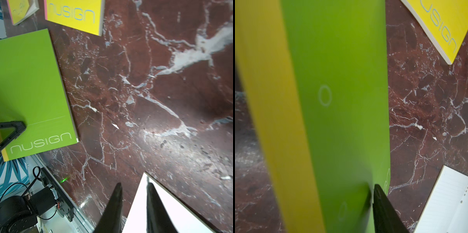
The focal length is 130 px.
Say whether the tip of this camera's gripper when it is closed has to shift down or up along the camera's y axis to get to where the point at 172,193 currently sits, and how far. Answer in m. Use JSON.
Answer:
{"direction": "down", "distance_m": 0.041}

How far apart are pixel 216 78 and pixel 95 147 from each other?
21.6 centimetres

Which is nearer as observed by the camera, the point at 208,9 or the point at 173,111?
the point at 208,9

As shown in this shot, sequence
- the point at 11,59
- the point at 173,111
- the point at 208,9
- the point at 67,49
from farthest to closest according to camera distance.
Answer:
the point at 11,59, the point at 67,49, the point at 173,111, the point at 208,9

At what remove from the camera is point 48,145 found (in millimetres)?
290

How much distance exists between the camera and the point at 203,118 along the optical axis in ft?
0.373

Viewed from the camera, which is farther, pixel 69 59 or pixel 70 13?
pixel 69 59

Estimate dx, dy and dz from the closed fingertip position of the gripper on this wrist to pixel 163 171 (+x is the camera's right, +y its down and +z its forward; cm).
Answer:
(4.6, 1.5, 6.5)

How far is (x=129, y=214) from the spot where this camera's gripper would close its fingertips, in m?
0.174

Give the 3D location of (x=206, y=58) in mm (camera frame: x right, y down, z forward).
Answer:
(77, -46, 102)

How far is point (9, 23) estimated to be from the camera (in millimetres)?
406

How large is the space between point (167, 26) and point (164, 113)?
0.080 metres

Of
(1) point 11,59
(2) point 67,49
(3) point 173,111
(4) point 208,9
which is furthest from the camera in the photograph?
(1) point 11,59

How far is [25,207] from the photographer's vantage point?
397 millimetres

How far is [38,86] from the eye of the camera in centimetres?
27.7

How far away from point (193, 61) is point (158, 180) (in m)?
0.141

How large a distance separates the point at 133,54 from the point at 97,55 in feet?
0.205

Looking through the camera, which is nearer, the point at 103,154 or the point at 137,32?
the point at 137,32

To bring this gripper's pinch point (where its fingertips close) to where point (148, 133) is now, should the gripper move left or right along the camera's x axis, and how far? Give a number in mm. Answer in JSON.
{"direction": "right", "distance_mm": 28}

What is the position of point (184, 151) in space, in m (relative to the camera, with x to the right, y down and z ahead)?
(0.075, 0.035, 0.134)

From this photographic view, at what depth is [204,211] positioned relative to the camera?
0.441ft

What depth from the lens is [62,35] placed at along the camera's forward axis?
239 millimetres

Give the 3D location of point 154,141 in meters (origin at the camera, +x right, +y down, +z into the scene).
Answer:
(0.048, 0.028, 0.158)

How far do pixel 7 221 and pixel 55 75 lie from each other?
0.366 meters

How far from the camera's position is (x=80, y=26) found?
0.194 metres

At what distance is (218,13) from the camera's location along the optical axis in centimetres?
9.0

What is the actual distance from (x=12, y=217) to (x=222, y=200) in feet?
1.557
